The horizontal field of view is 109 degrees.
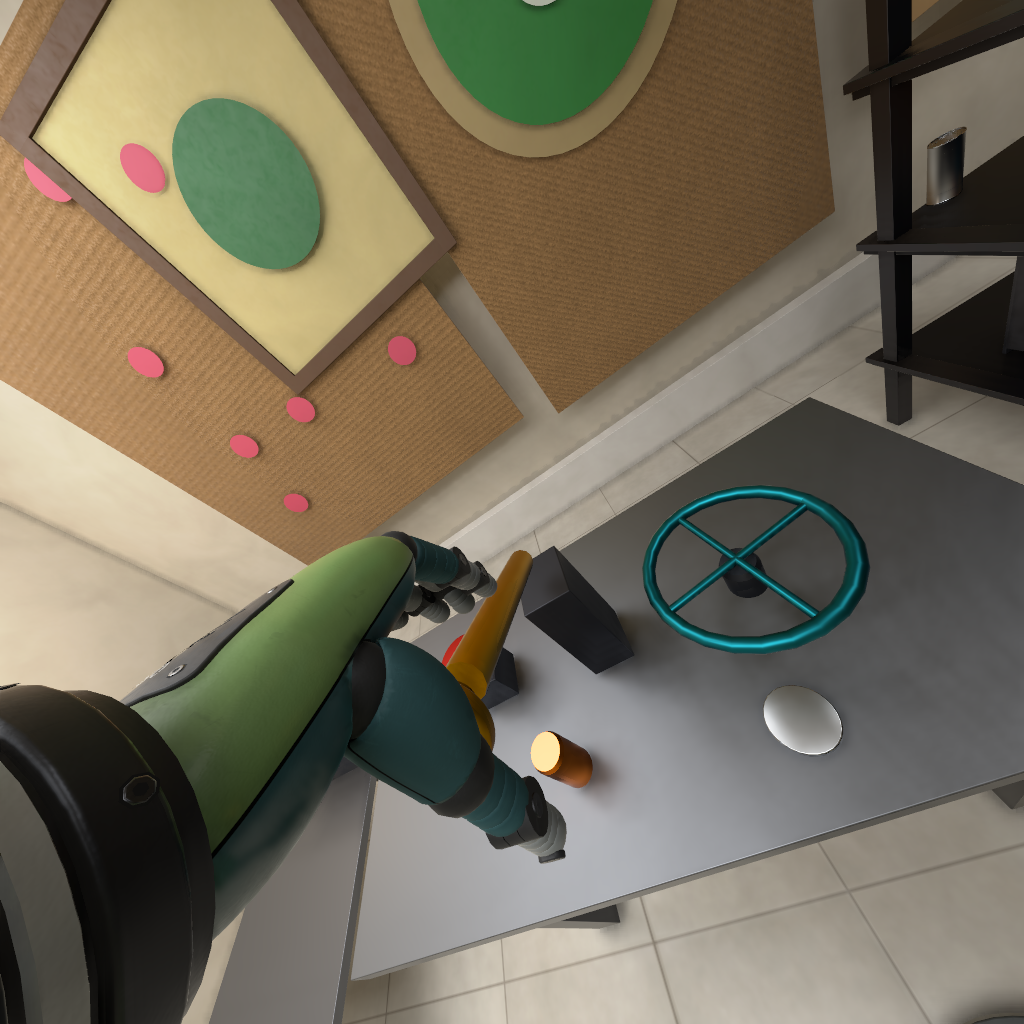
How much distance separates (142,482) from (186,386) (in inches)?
32.25

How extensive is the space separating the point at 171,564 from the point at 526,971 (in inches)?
107.97

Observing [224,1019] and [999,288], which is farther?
[999,288]

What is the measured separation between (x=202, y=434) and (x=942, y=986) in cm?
282.7

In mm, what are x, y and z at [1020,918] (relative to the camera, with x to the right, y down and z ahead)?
(990, 792, 712)

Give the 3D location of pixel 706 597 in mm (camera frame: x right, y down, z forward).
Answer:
(335, 147, 631)

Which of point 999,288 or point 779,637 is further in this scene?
point 999,288

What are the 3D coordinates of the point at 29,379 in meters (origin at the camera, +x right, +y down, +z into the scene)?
(-1.990, -0.547, 1.508)

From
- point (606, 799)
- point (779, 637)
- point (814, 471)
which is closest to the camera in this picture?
point (779, 637)

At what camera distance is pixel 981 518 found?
481 millimetres

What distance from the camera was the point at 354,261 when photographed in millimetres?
1417

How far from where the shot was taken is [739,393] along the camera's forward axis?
6.673ft

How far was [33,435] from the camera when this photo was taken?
70.67 inches

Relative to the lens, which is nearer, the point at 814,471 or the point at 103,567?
the point at 814,471

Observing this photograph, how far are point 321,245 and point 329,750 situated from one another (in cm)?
180.9

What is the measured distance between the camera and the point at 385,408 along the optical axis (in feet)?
5.796

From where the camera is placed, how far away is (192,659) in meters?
0.073

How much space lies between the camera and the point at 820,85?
131.1cm

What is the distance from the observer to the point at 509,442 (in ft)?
7.062

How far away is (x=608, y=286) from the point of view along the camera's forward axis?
1591 mm

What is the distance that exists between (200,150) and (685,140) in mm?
1669

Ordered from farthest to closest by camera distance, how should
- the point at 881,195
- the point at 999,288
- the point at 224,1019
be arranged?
1. the point at 999,288
2. the point at 224,1019
3. the point at 881,195

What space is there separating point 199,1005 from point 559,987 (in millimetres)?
1799
